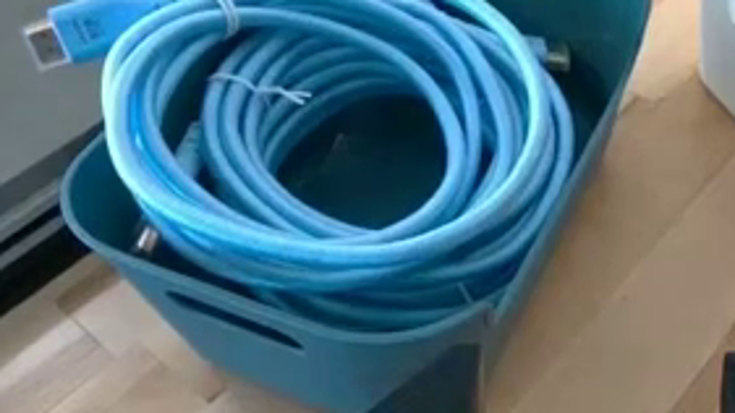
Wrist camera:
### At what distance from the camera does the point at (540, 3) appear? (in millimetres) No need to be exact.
365 mm

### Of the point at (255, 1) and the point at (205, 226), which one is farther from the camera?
the point at (255, 1)

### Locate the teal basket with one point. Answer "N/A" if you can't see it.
(581, 1)

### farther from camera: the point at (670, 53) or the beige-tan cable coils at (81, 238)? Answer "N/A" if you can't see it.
N/A

